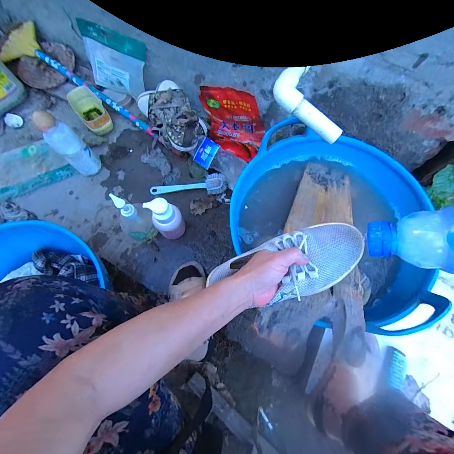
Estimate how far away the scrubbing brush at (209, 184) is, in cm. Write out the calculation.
Opposite edges: (151, 194), (224, 178)
True size across the view ≈ 21.2 cm
Apparent size = √((224 - 151)² + (194 - 178)²) = 75 px
Focal length ≈ 220 px
Distance = focal length × true size / apparent size = 220 × 21.2 / 75 = 62.2 cm
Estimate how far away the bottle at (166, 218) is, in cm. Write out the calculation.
Opposite edges: (154, 198), (179, 238)
True size across the view ≈ 11.1 cm
Apparent size = √((179 - 154)² + (238 - 198)²) = 47 px
Distance = focal length × true size / apparent size = 220 × 11.1 / 47 = 52.0 cm
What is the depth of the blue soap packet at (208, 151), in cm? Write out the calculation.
Opposite edges: (214, 141), (198, 165)
True size across the view ≈ 7.8 cm
Apparent size = √((214 - 198)² + (165 - 141)²) = 29 px
Distance = focal length × true size / apparent size = 220 × 7.8 / 29 = 59.2 cm
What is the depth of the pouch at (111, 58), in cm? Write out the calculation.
Opposite edges: (76, 18), (136, 98)
True size across the view ≈ 29.7 cm
Apparent size = √((136 - 76)² + (98 - 18)²) = 100 px
Distance = focal length × true size / apparent size = 220 × 29.7 / 100 = 65.3 cm
